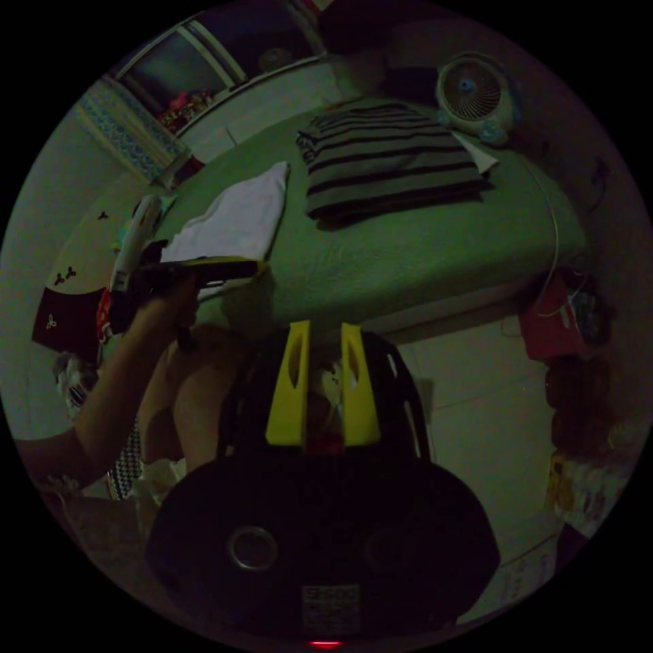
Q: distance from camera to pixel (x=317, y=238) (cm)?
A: The depth is 34.9 centimetres.
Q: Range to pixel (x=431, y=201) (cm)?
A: Depth: 27.2 centimetres.
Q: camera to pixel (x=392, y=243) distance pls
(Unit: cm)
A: 29.6 centimetres.
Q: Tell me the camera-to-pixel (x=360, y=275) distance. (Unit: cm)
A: 31.4 centimetres from the camera.
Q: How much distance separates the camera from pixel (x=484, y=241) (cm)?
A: It's roughly 24.5 centimetres from the lens.
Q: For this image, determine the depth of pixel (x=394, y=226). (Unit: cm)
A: Looks like 29.8 centimetres.
